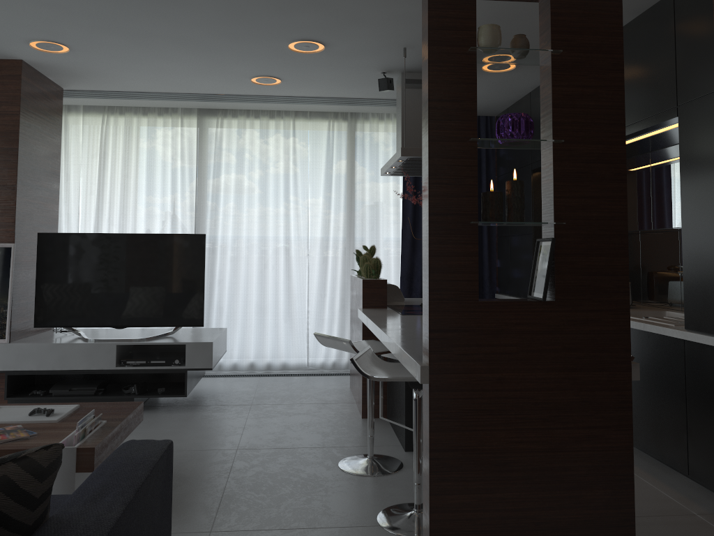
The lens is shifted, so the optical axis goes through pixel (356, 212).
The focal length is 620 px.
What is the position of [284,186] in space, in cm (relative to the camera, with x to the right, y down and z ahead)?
(-72, -26, 610)

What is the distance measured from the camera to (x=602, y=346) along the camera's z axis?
2.17 m

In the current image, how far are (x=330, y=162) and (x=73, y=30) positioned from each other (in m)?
2.76

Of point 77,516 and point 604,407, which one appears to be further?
point 604,407

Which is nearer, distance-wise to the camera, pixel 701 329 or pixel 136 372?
pixel 701 329

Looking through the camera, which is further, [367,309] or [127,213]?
[127,213]

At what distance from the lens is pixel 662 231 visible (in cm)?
446

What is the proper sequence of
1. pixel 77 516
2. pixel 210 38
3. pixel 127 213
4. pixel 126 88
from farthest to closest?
pixel 127 213, pixel 126 88, pixel 210 38, pixel 77 516

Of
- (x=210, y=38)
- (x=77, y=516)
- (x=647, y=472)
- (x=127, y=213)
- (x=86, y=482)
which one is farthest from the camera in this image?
(x=127, y=213)

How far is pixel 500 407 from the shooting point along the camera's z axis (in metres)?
2.12

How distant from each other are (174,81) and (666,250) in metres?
4.02

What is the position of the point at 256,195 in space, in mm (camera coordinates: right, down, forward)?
(-994, -178, 6120)

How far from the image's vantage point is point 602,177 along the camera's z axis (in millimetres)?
2210

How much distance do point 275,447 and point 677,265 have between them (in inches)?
118

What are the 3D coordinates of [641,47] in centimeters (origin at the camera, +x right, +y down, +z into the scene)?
(166, -96, 358)

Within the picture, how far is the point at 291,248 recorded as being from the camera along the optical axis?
240 inches

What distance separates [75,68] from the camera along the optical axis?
4715 mm

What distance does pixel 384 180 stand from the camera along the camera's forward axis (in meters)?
6.22

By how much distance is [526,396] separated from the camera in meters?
2.13

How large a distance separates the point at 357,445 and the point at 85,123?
4179mm

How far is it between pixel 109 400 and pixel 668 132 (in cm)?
412

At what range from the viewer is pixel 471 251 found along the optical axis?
2147mm

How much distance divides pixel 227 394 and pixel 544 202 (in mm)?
3576
